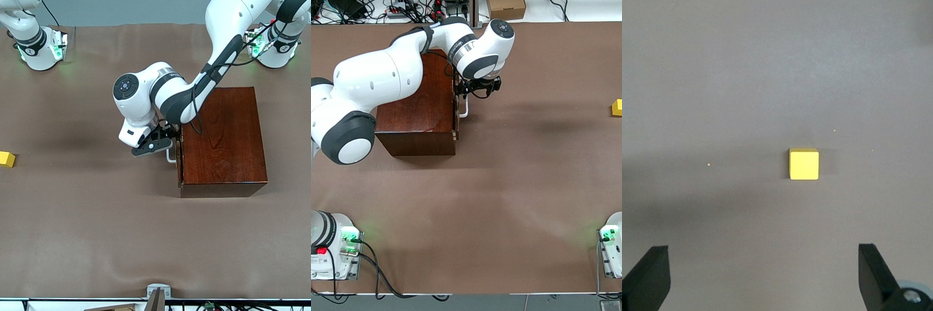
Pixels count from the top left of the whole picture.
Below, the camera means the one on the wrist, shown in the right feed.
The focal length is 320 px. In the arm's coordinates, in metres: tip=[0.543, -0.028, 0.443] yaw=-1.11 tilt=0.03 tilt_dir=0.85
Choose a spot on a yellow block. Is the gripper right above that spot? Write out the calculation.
Yellow block: at (803, 162)
Where the gripper would land: (780, 143)
Error right in the picture ≈ 0.043 m
Error up in the picture ≈ -0.030 m
Picture right, in the arm's axes = (cos(yaw), sin(yaw)) = (cos(-1.11), sin(-1.11)) = (0.445, -0.896)
Picture up, in the arm's axes = (-sin(yaw), cos(yaw)) = (0.896, 0.445)
Move = error right × picture right + error up × picture up = 0.043 × (0.445, -0.896) + (-0.030) × (0.896, 0.445) = (-0.008, -0.052) m
Target = tip + move = (0.543, -0.028) + (-0.008, -0.052) = (0.535, -0.080) m
Distance to move = √((-0.008)² + (-0.052)²) = 0.053 m
Lined up (within 0.02 m)? 0.053 ≥ 0.02, so no
